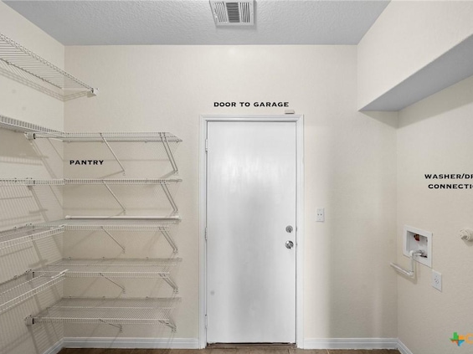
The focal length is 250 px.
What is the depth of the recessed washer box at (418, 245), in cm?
187.1
